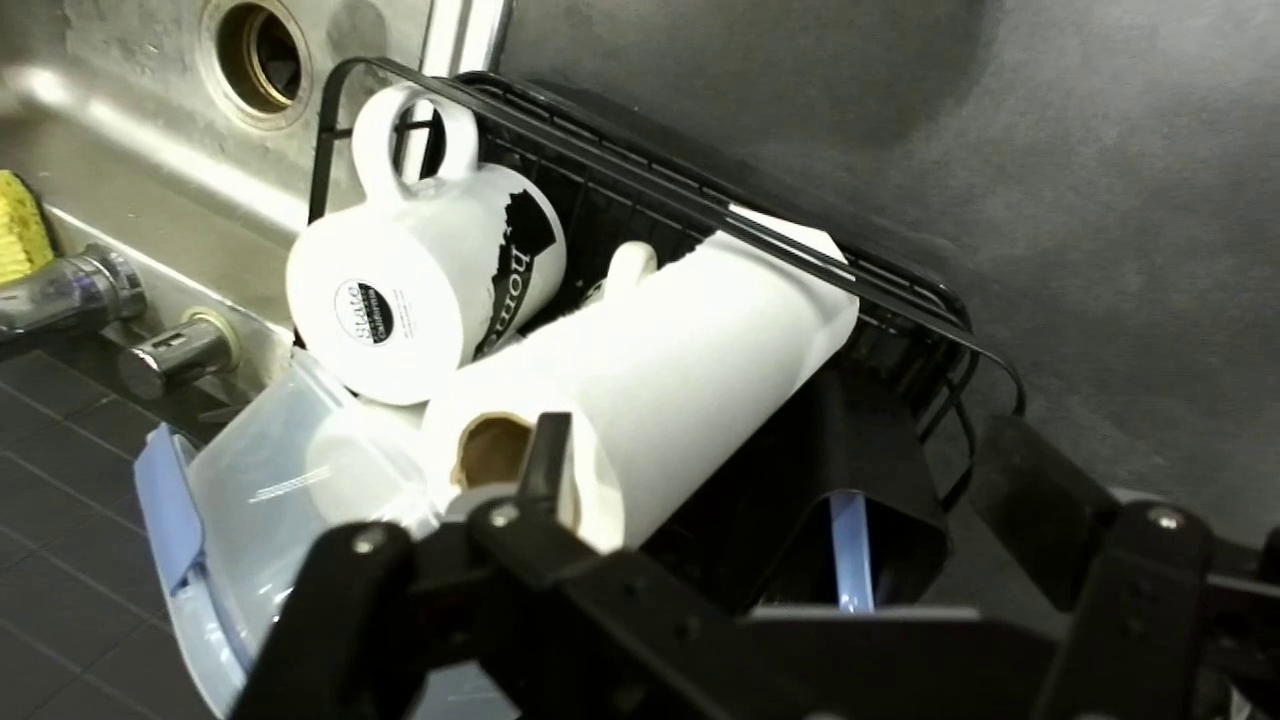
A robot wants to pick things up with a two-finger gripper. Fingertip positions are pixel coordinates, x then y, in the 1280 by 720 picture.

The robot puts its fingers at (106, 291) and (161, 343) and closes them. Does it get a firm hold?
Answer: No

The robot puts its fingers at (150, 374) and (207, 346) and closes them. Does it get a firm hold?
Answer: Yes

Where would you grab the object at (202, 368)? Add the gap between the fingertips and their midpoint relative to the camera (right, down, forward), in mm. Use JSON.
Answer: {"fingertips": [[149, 333], [204, 383]], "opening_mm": 54, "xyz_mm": [-343, -2, 543]}

